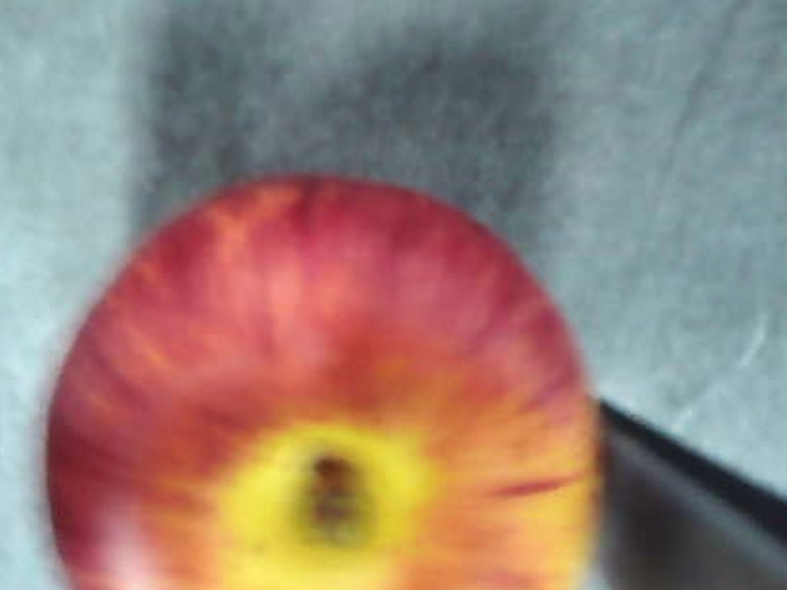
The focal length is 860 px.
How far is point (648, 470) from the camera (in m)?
0.11
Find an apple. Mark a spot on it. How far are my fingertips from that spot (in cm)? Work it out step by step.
Where the fingertips would meet: at (278, 405), depth: about 13.4 cm
Apple: at (325, 422), depth: about 9.6 cm
Forward = object depth - fingertip depth = 9.6 - 13.4 = -3.8 cm
Right of the fingertips: about 0.5 cm
Down from the fingertips: about -0.5 cm
Straight-line distance = sqrt(forward^2 + right^2 + down^2) = sqrt((-3.8)^2 + 0.5^2 + (-0.5)^2) = 3.9 cm
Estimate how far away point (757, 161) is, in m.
0.14
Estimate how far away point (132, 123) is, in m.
0.16
